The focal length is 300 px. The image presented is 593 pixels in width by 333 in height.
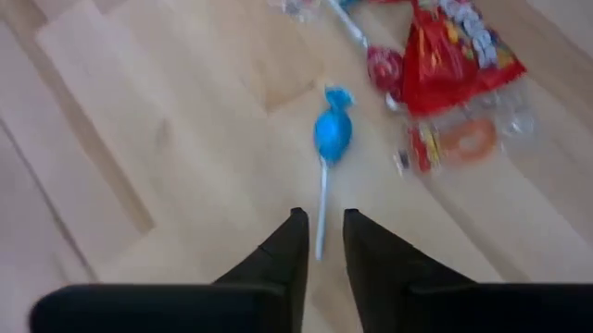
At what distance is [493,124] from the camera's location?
16.3 cm

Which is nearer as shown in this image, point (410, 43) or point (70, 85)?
point (410, 43)

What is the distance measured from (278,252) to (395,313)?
2.8cm

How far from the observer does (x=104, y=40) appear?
7.48 inches

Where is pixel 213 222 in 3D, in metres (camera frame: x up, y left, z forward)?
(-0.029, 0.047, 0.166)

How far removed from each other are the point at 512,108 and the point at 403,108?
0.06 m

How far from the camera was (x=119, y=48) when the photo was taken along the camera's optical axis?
18.8 centimetres

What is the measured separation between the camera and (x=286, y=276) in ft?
0.20

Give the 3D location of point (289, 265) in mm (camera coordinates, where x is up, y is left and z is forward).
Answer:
(-21, 2, 65)

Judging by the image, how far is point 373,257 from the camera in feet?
0.23

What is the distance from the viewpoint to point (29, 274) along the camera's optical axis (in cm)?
16.6

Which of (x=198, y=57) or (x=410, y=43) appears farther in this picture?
(x=198, y=57)

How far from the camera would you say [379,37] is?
0.585 ft

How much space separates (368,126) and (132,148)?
5.42 inches

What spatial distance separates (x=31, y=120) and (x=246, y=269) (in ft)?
0.66

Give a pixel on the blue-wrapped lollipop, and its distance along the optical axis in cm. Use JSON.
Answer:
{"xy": [333, 138], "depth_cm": 15.9}

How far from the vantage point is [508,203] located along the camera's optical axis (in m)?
0.16
